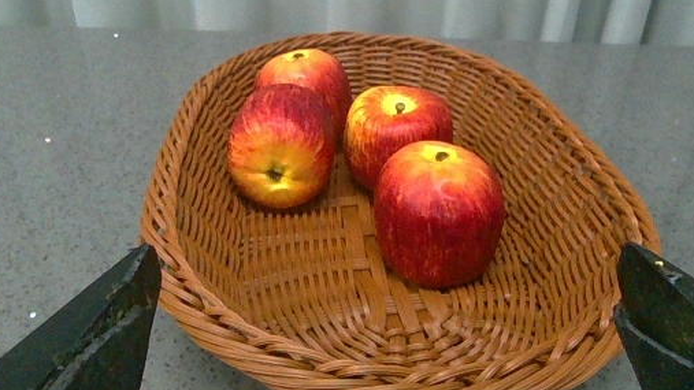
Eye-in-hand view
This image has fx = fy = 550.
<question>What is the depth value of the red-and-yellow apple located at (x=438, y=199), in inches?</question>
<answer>10.2 inches</answer>
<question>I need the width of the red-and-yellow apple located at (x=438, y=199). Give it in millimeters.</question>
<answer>65 millimeters</answer>
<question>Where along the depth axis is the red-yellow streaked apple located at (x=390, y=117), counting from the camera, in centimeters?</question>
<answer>33.0 centimeters</answer>
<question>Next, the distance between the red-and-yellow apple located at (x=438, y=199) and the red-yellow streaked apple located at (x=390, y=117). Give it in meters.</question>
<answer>0.084 meters</answer>
